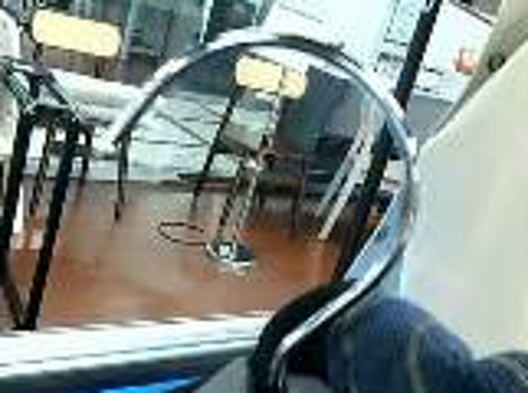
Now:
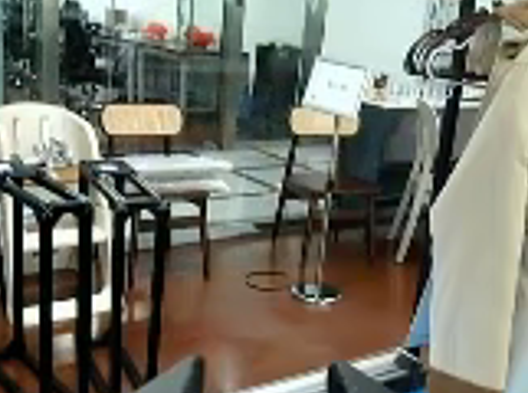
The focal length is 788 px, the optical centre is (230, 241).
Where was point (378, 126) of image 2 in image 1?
[324, 94]
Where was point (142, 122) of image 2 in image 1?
[75, 37]
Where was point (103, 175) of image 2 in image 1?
[16, 74]
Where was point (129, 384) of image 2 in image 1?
[10, 314]
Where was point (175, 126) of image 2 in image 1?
[112, 48]
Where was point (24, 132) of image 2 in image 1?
out of view
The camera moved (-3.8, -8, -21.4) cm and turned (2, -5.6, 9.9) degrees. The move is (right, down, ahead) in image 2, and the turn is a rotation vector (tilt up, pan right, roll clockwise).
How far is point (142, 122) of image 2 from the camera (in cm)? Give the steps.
Match in image 1: (75, 37)
Lens distortion: small
With the camera's turn undone = (75, 37) rotated by (-2, 5.6, -9.9) degrees = (125, 91)
Parallax in y = 91 - 122 = -31 px
Pixels from centre = 91 - 241 = -150 px
Depth = (focal length * move down - pixels from centre * move ahead) / parallax = (788 * (-8) - (-150) * (-21.4)) / (-31) = (-6304 - 3210) / (-31) = -9514 / (-31) = 306.9 cm
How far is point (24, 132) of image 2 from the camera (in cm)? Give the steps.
Match in image 1: out of view, so can't triangulate
Estimated depth ≈ 269.0 cm
